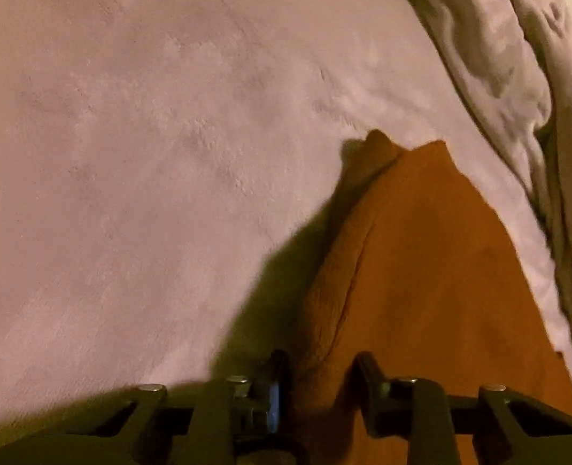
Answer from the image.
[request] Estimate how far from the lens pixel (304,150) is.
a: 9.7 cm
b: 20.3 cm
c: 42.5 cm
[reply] b
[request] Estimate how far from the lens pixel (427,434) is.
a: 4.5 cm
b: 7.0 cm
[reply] b
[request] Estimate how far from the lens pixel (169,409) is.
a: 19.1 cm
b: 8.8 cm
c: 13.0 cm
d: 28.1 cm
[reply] b
